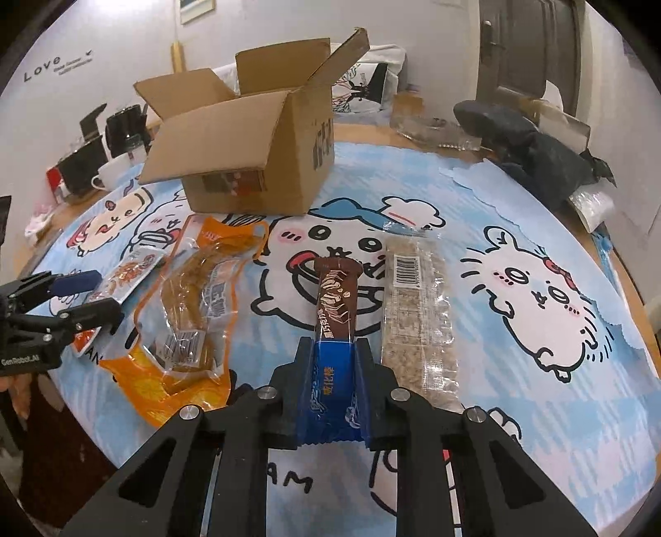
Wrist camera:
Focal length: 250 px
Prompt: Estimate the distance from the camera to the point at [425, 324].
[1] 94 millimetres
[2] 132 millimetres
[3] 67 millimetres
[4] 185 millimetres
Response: 2

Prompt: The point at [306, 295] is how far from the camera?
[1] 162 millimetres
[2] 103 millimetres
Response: 1

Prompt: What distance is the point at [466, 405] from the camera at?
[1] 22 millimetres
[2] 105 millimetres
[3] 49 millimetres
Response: 2

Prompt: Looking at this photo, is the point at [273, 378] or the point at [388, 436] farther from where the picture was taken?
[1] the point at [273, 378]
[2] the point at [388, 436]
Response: 1

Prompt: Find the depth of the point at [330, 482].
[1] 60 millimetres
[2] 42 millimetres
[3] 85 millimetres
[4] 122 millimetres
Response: 3

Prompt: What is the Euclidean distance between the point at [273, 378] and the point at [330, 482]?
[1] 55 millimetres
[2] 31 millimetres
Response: 1

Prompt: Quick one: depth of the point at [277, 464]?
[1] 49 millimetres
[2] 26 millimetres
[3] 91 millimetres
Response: 3

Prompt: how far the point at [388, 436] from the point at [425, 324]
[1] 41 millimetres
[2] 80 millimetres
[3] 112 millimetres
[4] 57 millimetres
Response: 2

